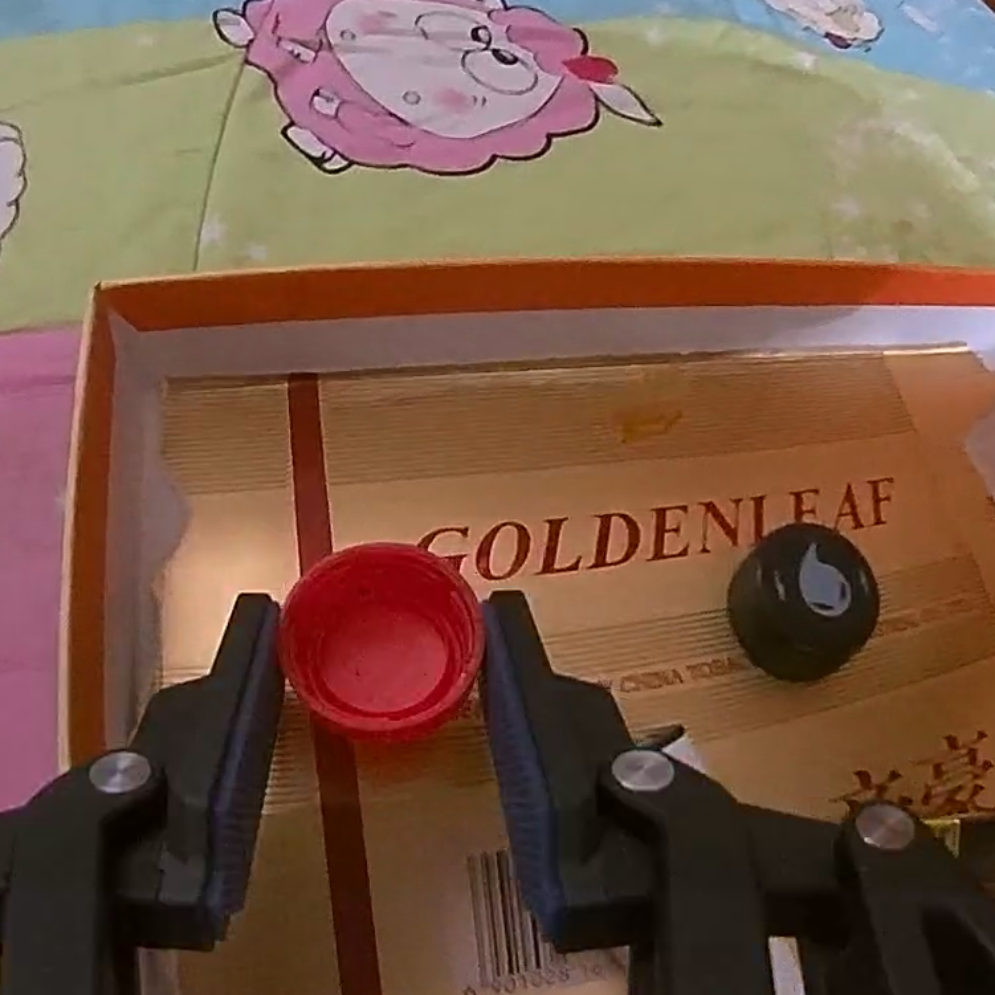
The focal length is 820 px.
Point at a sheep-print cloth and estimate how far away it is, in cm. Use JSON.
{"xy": [432, 78], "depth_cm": 22.9}
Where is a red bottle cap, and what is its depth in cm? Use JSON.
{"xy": [382, 657], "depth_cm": 11.9}
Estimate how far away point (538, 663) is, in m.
0.100
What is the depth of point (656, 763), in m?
0.078
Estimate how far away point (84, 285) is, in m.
0.180
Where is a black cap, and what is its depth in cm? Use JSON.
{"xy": [803, 602], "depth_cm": 13.1}
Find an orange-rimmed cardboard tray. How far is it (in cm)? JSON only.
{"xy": [604, 284], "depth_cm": 15.3}
